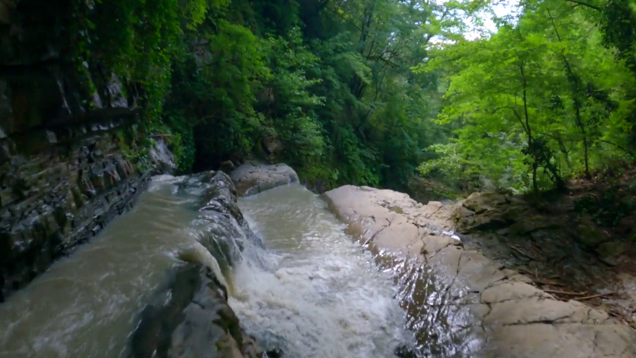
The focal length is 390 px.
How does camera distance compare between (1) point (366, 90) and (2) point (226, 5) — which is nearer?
(2) point (226, 5)

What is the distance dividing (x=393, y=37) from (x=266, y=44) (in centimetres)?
669

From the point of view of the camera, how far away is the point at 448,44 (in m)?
7.22

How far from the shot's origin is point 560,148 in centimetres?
647

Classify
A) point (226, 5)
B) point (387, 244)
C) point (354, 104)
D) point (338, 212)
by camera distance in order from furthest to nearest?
point (354, 104) → point (226, 5) → point (338, 212) → point (387, 244)

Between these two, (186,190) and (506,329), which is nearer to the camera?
(506,329)

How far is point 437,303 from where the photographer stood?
4.64 meters

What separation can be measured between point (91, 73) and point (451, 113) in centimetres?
606

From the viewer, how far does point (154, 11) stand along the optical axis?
4.28 metres

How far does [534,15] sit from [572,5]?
0.64 metres

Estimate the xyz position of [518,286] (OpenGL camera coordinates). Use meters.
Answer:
(2.29, -1.22, -4.49)

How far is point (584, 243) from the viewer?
17.7 feet

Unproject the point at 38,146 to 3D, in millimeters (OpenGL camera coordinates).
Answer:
(-2485, 284, -3484)

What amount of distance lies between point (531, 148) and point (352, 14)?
39.1 feet

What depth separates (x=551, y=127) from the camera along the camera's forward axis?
20.6ft

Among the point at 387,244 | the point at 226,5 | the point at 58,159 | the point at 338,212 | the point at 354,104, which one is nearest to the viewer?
the point at 58,159

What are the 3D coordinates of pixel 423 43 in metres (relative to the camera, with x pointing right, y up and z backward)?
(4.17, 5.37, -15.57)

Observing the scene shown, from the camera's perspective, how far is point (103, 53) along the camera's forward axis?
13.5ft

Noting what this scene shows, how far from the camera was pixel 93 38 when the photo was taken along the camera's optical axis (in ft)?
13.0

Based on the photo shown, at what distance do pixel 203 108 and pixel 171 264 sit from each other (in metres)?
7.03

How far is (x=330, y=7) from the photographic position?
635 inches

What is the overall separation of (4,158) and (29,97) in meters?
0.61

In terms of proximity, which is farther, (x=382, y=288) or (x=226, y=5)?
(x=226, y=5)
